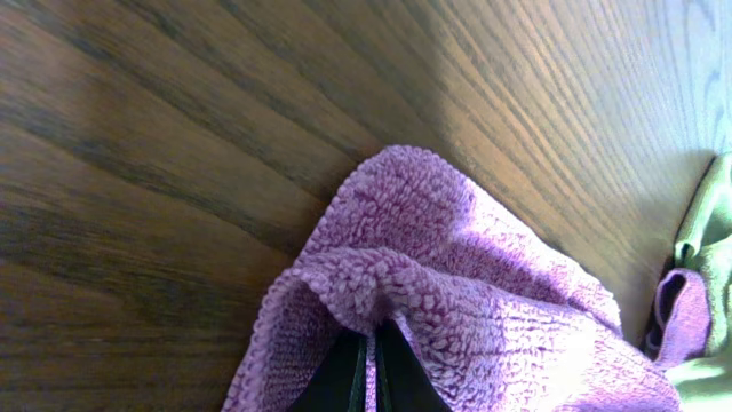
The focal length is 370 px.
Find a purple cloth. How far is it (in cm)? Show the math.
Location: (677, 335)
Edges: (653, 314), (709, 326)
Span in pixels = sqrt((709 - 653)**2 + (326 - 314)**2) = 57 px
True span ~ 5.6 cm
Depth = focal length * true span / span in pixels = 370 * 5.6 / 57 = 36.4 cm
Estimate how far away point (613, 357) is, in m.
0.197
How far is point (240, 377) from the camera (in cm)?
8.2
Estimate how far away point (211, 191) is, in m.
0.072
